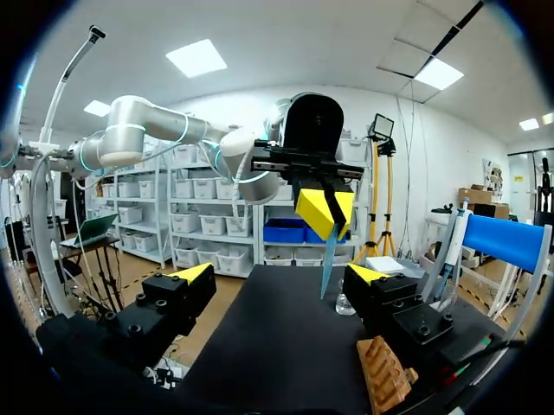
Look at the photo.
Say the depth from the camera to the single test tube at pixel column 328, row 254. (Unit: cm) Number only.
13.3
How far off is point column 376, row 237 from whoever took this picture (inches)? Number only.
87.4
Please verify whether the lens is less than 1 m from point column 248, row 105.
no
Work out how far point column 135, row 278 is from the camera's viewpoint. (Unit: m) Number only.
1.582
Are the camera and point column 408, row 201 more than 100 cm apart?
yes
